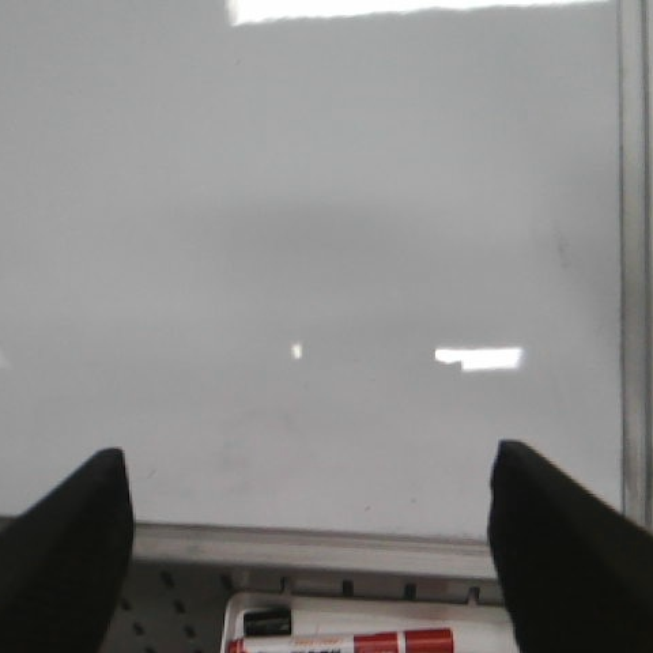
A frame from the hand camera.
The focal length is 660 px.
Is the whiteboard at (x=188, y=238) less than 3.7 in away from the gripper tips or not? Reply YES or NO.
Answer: NO.
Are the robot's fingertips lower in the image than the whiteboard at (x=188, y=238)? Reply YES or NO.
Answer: YES.
